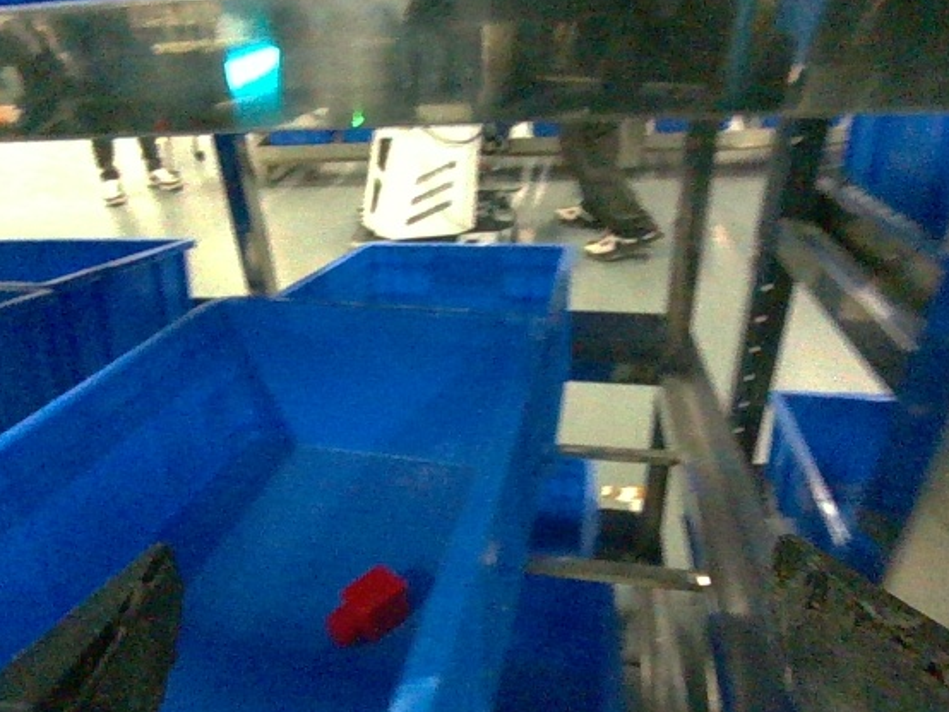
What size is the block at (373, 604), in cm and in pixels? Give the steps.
True size ~ 6.4 cm
Edge pixels: (335, 643), (402, 576)
Apparent size = sqrt((402 - 335)**2 + (643 - 576)**2) = 95 px
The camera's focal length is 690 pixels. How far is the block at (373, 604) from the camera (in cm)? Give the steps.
Depth = focal length * true size / apparent size = 690 * 6.4 / 95 = 46.5 cm
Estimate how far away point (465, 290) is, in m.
1.037
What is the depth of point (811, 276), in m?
0.716
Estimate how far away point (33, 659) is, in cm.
7.4
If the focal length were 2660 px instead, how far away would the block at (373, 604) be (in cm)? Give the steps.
Depth = focal length * true size / apparent size = 2660 * 6.4 / 95 = 179.2 cm
